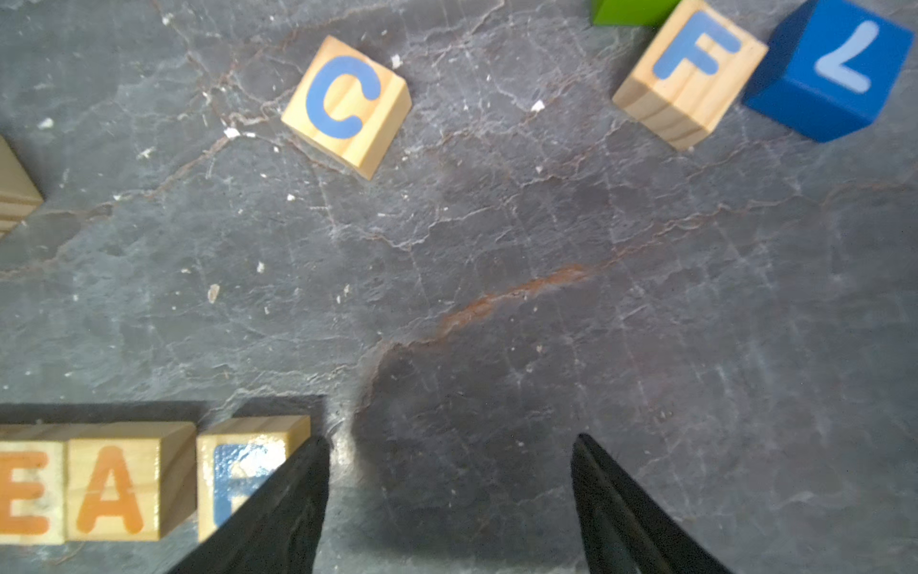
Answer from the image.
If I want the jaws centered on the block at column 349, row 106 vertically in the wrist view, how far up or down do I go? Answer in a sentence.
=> From the hand camera's perspective, the block at column 349, row 106 is offset from the gripper centerline by 8.8 cm up.
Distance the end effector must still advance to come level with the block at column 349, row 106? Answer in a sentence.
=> Along the gripper's pointing direction, the block at column 349, row 106 lies ahead of the fingertips by 5.2 cm.
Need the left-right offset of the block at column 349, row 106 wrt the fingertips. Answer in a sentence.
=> The horizontal offset in the image from the tool tip to the block at column 349, row 106 is 3.4 cm left.
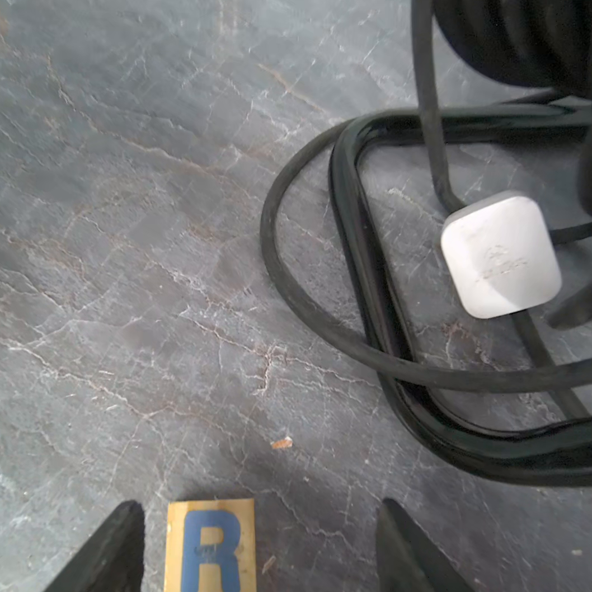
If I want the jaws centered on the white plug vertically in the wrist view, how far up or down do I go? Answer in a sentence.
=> From the hand camera's perspective, the white plug is offset from the gripper centerline by 4.4 cm up.
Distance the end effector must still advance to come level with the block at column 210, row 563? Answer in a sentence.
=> Along the gripper's pointing direction, the block at column 210, row 563 lies ahead of the fingertips by 1.4 cm.
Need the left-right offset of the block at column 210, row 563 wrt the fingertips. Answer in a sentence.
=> The horizontal offset in the image from the tool tip to the block at column 210, row 563 is 1.7 cm left.
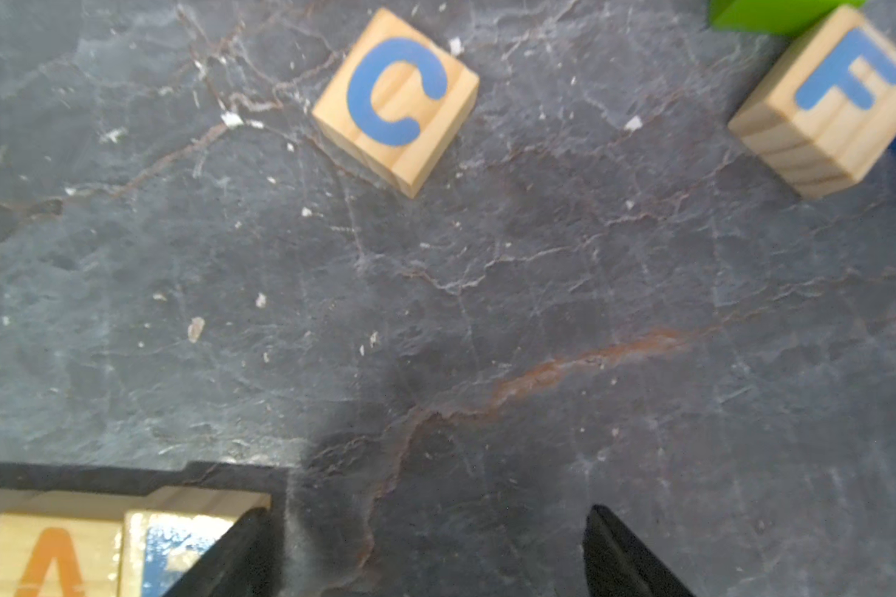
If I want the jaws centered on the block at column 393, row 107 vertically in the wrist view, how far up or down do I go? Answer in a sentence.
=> From the hand camera's perspective, the block at column 393, row 107 is offset from the gripper centerline by 8.4 cm up.
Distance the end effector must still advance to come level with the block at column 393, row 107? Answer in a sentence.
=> Along the gripper's pointing direction, the block at column 393, row 107 lies ahead of the fingertips by 4.7 cm.
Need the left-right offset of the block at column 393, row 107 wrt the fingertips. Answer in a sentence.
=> The horizontal offset in the image from the tool tip to the block at column 393, row 107 is 1.0 cm left.
